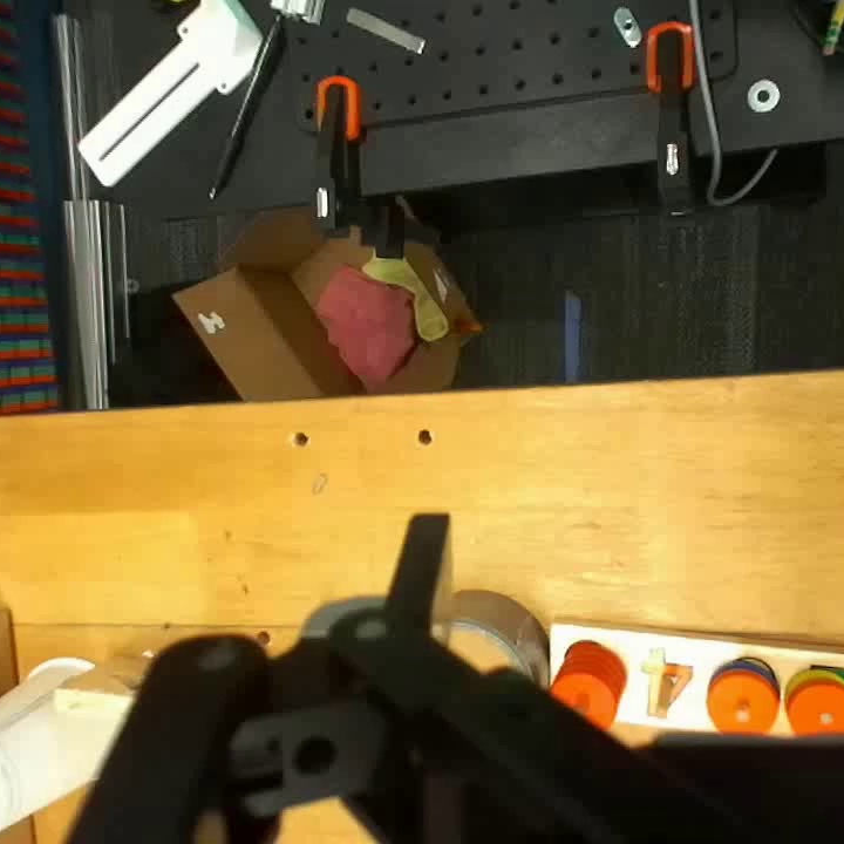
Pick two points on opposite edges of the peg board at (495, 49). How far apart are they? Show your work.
Real span ≈ 24.1 cm
Edge pixels: (278, 69), (621, 38)
Span in the image = sqrt((621 - 278)^2 + (69 - 38)^2) = 344 px
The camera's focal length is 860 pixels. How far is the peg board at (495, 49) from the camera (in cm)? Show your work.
Distance = focal length * real span / span in the image = 860 * 24.1 / 344 = 60.2 cm
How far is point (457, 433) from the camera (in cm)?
50.3
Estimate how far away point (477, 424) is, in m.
0.500
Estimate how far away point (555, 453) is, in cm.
49.1
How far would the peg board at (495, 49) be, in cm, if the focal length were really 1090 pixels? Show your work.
Distance = focal length * real span / span in the image = 1090 * 24.1 / 344 = 76.4 cm
